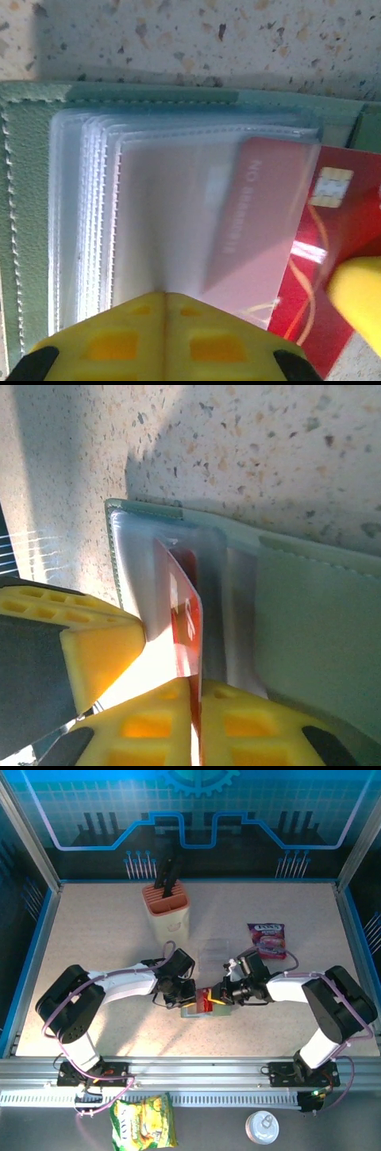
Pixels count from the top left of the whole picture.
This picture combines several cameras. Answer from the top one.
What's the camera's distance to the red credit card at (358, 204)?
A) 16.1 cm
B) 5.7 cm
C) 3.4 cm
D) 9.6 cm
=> D
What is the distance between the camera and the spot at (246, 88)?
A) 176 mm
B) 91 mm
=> B
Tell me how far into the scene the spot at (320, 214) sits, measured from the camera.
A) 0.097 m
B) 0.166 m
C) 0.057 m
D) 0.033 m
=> A
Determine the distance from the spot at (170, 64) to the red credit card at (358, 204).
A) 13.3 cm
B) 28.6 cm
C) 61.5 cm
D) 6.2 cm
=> D
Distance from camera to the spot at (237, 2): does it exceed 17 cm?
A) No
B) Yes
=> A
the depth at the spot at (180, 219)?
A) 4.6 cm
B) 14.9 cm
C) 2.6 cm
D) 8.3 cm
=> D
